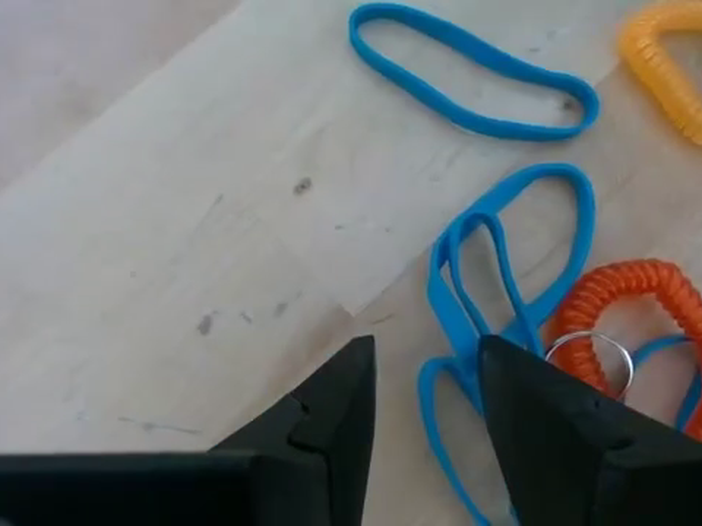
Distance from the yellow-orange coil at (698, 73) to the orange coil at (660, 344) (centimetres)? Straight line: 8.7 centimetres.
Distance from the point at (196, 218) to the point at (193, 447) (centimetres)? Straight line: 6.1 centimetres.
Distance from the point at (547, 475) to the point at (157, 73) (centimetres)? Straight line: 14.2 centimetres.
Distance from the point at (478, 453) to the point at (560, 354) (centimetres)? Straight line: 3.4 centimetres.
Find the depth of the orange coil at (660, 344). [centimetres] It's about 12.6 centimetres away.
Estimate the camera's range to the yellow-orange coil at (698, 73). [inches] It's 5.6 inches away.
